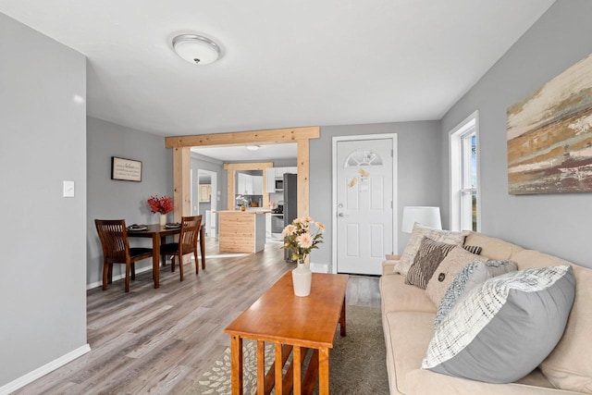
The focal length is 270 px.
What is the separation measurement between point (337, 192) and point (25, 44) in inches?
140

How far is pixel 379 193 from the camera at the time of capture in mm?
4098

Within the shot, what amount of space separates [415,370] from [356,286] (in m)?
2.67

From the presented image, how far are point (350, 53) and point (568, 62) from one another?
1.28 m

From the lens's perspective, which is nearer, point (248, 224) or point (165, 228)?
point (165, 228)

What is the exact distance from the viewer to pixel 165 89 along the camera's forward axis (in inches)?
111

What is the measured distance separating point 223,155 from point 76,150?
5.43 m

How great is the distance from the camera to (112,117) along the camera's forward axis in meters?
3.73

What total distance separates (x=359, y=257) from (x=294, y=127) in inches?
89.0

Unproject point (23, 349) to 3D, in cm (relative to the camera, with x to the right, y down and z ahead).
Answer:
(-169, 94, 171)

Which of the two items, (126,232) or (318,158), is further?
(318,158)

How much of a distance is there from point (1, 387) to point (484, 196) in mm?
3724

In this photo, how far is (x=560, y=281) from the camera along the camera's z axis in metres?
1.01

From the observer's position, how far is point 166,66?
230cm

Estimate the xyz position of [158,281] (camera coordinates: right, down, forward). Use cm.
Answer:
(-178, 109, 356)

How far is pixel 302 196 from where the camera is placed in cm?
434

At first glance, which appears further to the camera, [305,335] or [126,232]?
[126,232]

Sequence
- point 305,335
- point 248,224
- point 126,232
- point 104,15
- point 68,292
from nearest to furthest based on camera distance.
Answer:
1. point 305,335
2. point 104,15
3. point 68,292
4. point 126,232
5. point 248,224

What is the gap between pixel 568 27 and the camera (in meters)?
1.45

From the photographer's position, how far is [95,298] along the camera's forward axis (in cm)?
319

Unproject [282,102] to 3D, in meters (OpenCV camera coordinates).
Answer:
(-0.16, -1.11, 3.21)

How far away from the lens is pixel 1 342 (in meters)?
1.60

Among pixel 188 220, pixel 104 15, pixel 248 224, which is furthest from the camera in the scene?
pixel 248 224
